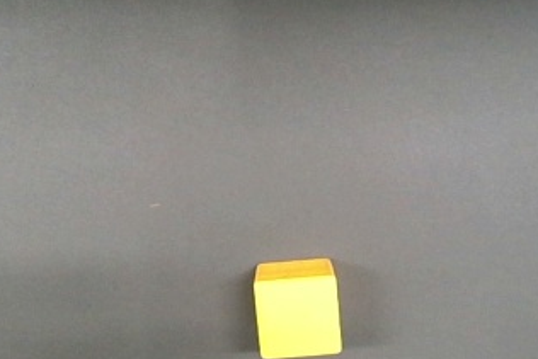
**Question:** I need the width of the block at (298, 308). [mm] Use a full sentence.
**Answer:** The breadth of the block at (298, 308) is about 52 millimetres.

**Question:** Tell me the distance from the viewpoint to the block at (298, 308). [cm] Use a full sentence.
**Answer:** Relative to the camera, the block at (298, 308) sits at a depth of 40.2 centimetres.

